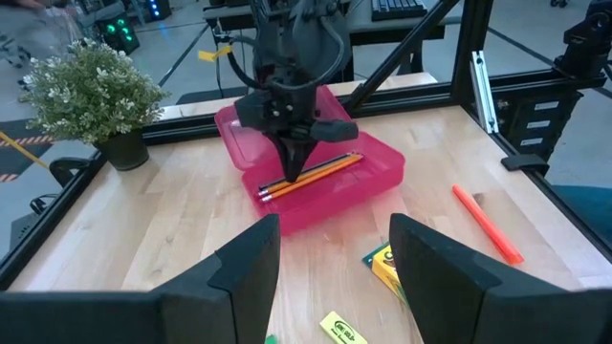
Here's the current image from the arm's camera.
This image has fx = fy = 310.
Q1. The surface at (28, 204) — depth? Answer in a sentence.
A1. The camera's distance to the surface at (28, 204) comes out to 194.8 centimetres.

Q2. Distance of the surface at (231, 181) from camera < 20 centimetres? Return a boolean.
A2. false

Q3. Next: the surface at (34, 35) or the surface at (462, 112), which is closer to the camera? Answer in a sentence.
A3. Weighing the surface at (34, 35) against the surface at (462, 112) for camera distance, the nearer is the surface at (462, 112).

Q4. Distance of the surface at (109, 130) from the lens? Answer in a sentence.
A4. The surface at (109, 130) appears at a camera distance of 47.8 centimetres.

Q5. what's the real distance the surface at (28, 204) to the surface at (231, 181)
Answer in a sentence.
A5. The distance of the surface at (28, 204) from the surface at (231, 181) is about 219.5 centimetres.

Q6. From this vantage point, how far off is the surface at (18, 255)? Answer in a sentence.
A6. The surface at (18, 255) sits 42.2 centimetres from the camera.

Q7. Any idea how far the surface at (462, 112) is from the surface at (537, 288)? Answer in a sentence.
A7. Taking depth into account, the surface at (462, 112) and the surface at (537, 288) are 61.1 centimetres apart.

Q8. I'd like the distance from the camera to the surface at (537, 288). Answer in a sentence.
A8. In camera coordinates, the surface at (537, 288) has a depth of 5.8 centimetres.

